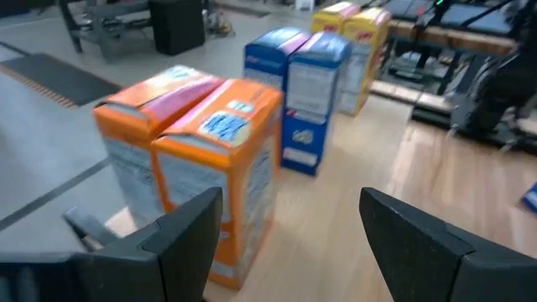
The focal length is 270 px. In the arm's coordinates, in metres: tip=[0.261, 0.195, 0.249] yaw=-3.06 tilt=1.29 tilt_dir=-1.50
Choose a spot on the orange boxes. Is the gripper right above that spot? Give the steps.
Orange boxes: at (193, 159)
Where the gripper would land: below the image
Offset right in the image ≈ -0.045 m
Offset up in the image ≈ 0.023 m
Image right, in the arm's axes = (cos(yaw), sin(yaw)) = (cos(-3.06), sin(-3.06)) = (-0.997, -0.082)
Image up, in the arm's axes = (-sin(yaw), cos(yaw)) = (0.082, -0.997)
Move = offset right · image right + offset up · image up = -0.045 · (-0.997, -0.082) + 0.023 · (0.082, -0.997) = (0.047, -0.019) m
Goal = tip + move = (0.261, 0.195) + (0.047, -0.019) = (0.308, 0.176) m
Distance to move = √(0.047² + (-0.019)²) = 0.051 m
Lined up (within 0.02 m)? 0.051 ≥ 0.02, so no
